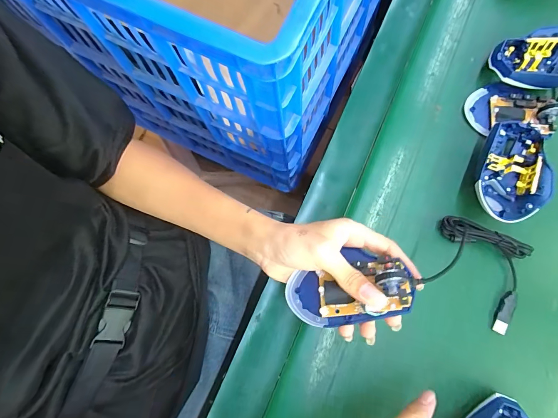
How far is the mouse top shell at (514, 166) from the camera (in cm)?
35.4
